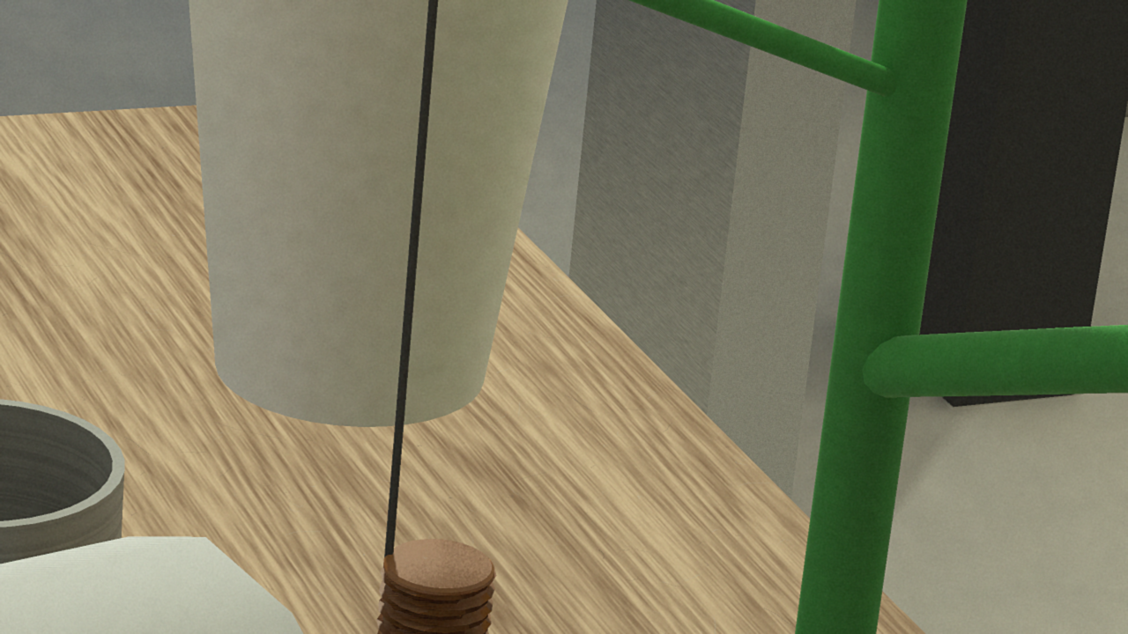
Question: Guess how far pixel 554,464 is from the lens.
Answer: It's about 1.12 meters away.

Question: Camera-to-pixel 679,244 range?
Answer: Around 2.24 meters.

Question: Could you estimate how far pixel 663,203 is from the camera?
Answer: 2.25 meters, roughly.

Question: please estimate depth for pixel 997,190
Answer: Maybe 2.70 meters.

